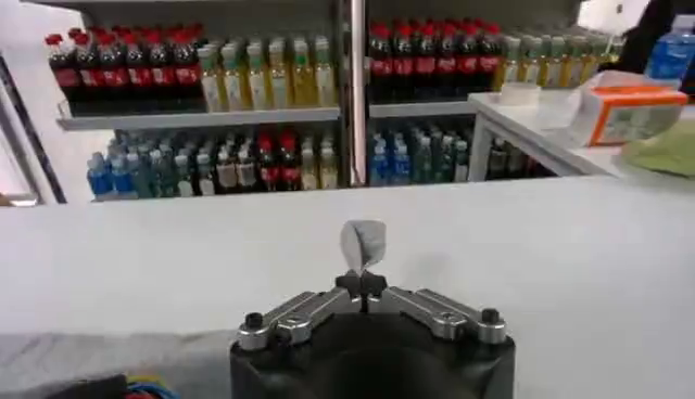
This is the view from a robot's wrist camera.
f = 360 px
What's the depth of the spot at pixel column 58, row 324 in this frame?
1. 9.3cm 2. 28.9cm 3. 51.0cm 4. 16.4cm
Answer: 2.
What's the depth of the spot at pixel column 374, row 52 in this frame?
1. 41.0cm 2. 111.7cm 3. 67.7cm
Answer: 2.
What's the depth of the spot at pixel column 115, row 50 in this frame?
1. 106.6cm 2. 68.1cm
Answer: 1.
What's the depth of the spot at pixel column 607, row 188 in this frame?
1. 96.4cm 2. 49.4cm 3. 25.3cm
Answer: 2.
